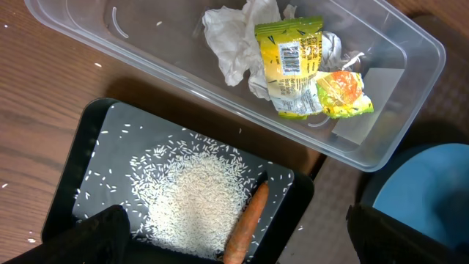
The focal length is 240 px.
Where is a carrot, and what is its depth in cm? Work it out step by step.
Pixel: (242, 235)
Edge pixels: (239, 220), (255, 227)
Size in the image = √((255 - 239)² + (227 - 220)²) = 17 px
True size ≈ 2.3 cm
Distance from the camera = focal length × true size / size in the image = 240 × 2.3 / 17 = 32.5 cm
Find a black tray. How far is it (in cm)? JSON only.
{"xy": [108, 113], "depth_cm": 26.6}
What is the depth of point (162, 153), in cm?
28.7
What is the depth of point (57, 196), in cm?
25.0
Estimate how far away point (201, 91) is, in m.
0.199
